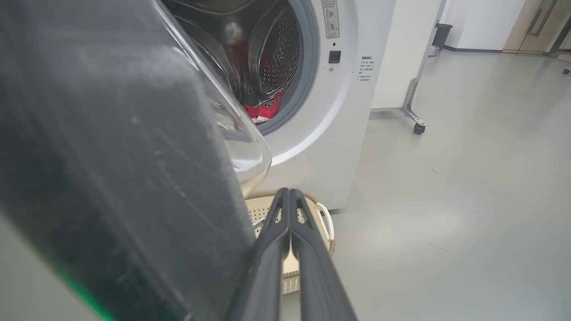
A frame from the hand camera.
1. In this picture, how far from the camera is point (511, 131)? Roughly is fine.
38 inches.
2. Point (443, 155) vs point (322, 152): is the first one farther from the camera? Answer yes or no.
Yes.
3. Point (403, 132) closer than 60 inches to the lens? Answer yes or no.
Yes.
4. Is the distance from the camera to point (436, 104) greater than the distance to point (433, 277)? Answer yes or no.
Yes.
5. How far does point (322, 152) sit from point (436, 104)? Roughly is fine.
39 inches.
